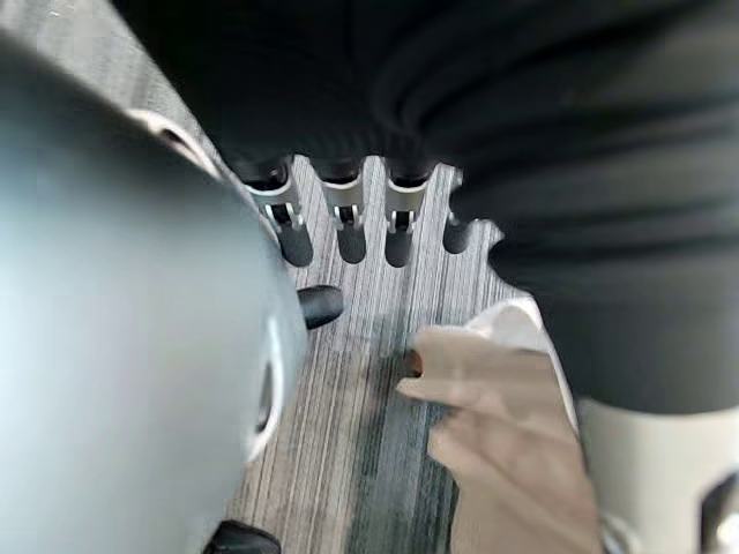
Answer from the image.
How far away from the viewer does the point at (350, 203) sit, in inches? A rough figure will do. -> Its depth is about 6 in.
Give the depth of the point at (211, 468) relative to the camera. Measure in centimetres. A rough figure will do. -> 12 cm.
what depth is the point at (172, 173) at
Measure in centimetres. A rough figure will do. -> The point at (172, 173) sits about 10 cm away.
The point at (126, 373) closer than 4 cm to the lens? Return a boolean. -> False
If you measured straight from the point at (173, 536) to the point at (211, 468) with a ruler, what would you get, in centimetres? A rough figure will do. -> It comes to 2 cm.
